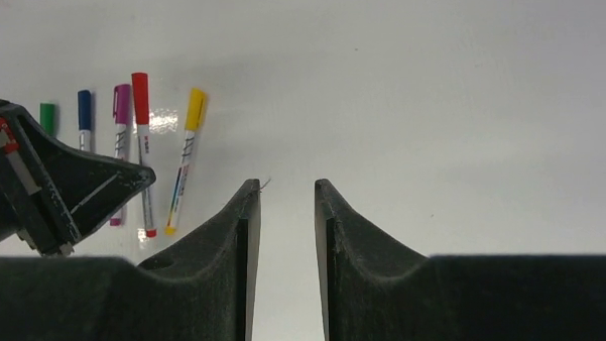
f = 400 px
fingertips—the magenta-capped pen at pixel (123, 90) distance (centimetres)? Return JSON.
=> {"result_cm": 30.6}
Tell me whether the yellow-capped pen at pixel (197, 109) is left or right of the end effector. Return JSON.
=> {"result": "left"}
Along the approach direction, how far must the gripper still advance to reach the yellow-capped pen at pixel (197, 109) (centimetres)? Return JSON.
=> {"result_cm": 18.5}
